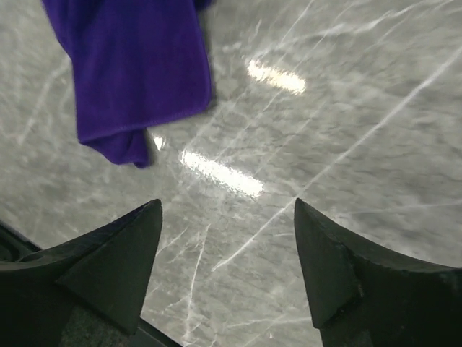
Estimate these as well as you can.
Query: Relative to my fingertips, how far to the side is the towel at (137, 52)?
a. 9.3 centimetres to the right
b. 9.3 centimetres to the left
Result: b.
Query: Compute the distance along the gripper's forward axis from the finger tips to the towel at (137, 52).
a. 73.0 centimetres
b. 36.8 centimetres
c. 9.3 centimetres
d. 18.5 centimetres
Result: d.
